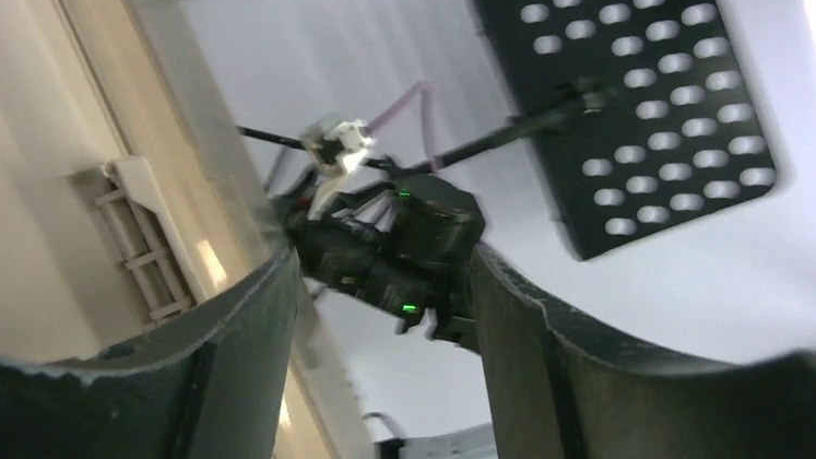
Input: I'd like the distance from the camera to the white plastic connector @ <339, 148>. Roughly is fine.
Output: about 35 centimeters
